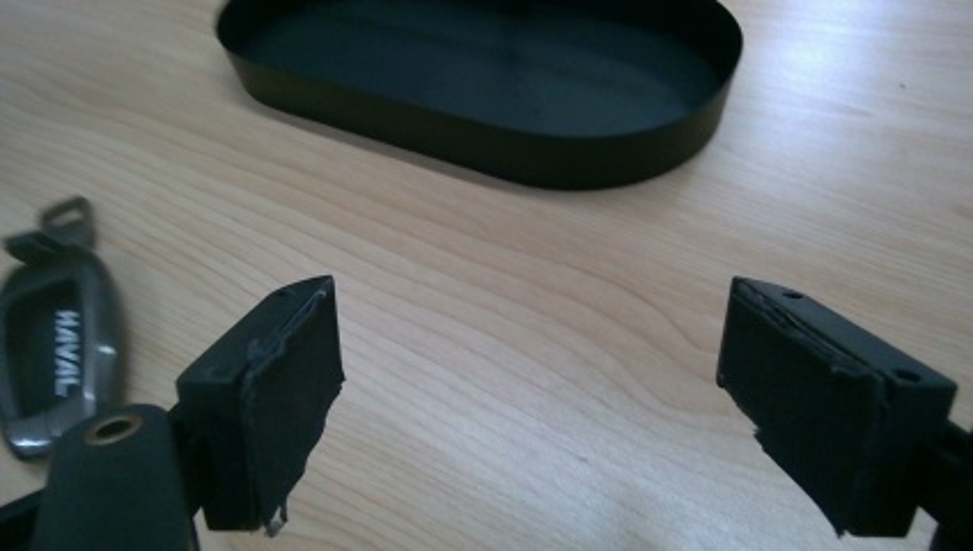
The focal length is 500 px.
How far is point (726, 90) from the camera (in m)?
0.221
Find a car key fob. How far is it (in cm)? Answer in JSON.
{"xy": [58, 299], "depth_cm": 18.6}
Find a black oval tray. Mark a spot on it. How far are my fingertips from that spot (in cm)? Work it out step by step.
Where the fingertips would meet: pixel (525, 304), depth ≈ 11.2 cm
Black oval tray: pixel (558, 95), depth ≈ 26.4 cm
Forward = object depth − fingertip depth = 26.4 − 11.2 = 15.2 cm
Right of the fingertips ≈ 3.0 cm
Down from the fingertips ≈ -10.2 cm
Total distance = √(forward² + right² + down²) = √(15.2² + 3.0² + (-10.2)²) = 18.5 cm
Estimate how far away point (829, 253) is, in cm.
19.1
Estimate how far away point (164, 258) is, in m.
0.218
